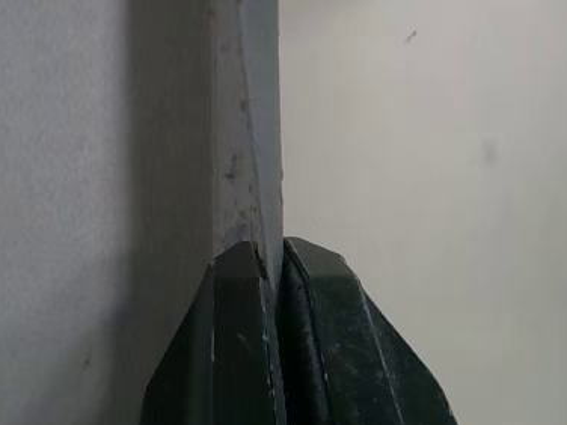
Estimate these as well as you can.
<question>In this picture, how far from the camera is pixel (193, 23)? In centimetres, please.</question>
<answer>Depth: 11.3 centimetres.</answer>
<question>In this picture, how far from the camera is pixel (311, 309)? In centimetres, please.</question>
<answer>Depth: 7.4 centimetres.</answer>
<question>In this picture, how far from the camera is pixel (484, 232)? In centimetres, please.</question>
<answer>Depth: 13.5 centimetres.</answer>
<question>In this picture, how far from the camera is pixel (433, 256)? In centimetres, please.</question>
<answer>Depth: 13.1 centimetres.</answer>
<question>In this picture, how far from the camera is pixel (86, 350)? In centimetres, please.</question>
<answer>Depth: 9.4 centimetres.</answer>
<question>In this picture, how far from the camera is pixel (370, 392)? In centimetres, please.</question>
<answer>Depth: 6.6 centimetres.</answer>
